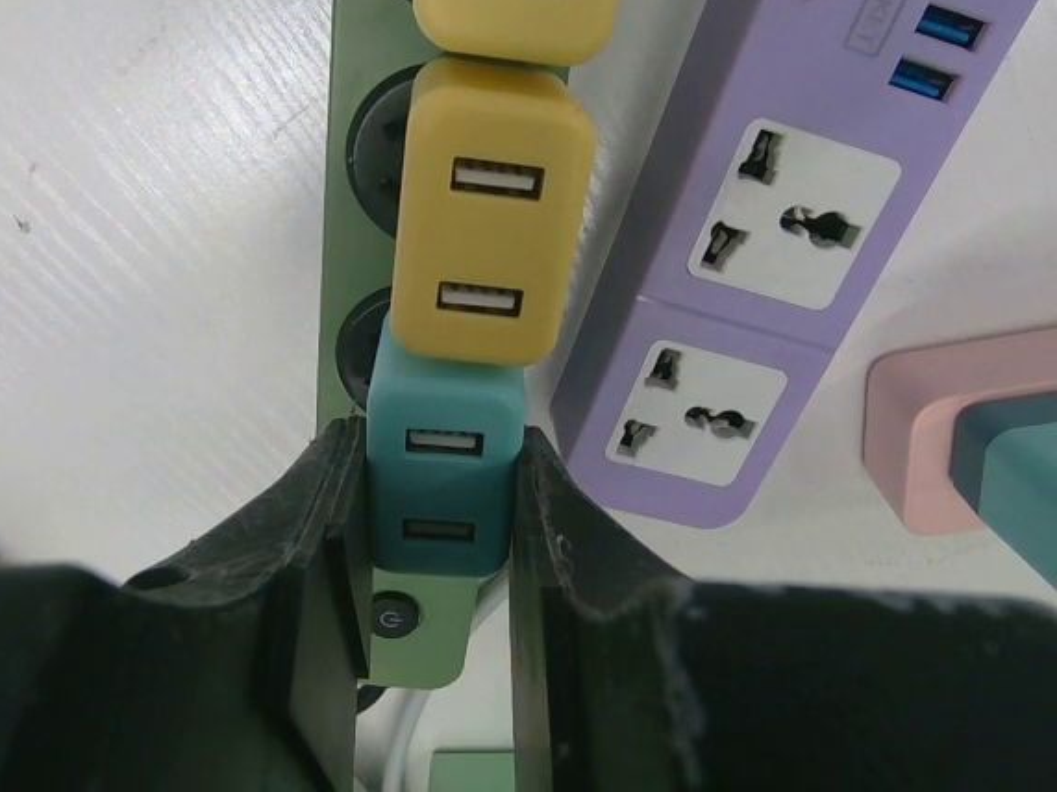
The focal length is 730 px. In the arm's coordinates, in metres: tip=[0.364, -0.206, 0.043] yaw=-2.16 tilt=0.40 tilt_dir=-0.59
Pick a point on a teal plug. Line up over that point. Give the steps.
Teal plug: at (447, 420)
Where the gripper would land: (458, 331)
Gap right in the image ≈ 0.001 m
Gap up in the image ≈ 0.024 m, ignoring height (the point only appears below the landing spot because of the viewpoint)
Image right, in the arm's axes = (cos(yaw), sin(yaw)) = (cos(-2.16), sin(-2.16)) = (-0.556, -0.831)
Image up, in the arm's axes = (-sin(yaw), cos(yaw)) = (0.831, -0.556)
Move = gap right * image right + gap up * image up = 0.001 * (-0.556, -0.831) + 0.024 * (0.831, -0.556) = (0.019, -0.014) m
Target = tip + move = (0.364, -0.206) + (0.019, -0.014) = (0.383, -0.220) m
Length of the move = sqrt(0.019^2 + (-0.014)^2) = 0.024 m
Lined up to begin with (within 0.02 m)? 0.024 >= 0.02, so no
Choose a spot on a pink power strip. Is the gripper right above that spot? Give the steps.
Pink power strip: at (919, 389)
Where the gripper would land: (458, 331)
Gap right in the image ≈ 0.113 m
Gap up in the image ≈ -0.006 m
Image right, in the arm's axes = (cos(yaw), sin(yaw)) = (cos(-2.16), sin(-2.16)) = (-0.556, -0.831)
Image up, in the arm's axes = (-sin(yaw), cos(yaw)) = (0.831, -0.556)
Move = gap right * image right + gap up * image up = 0.113 * (-0.556, -0.831) + (-0.006) * (0.831, -0.556) = (-0.068, -0.091) m
Target = tip + move = (0.364, -0.206) + (-0.068, -0.091) = (0.296, -0.297) m
Length of the move = sqrt((-0.068)^2 + (-0.091)^2) = 0.114 m
Lined up (within 0.02 m)? 0.114 >= 0.02, so no
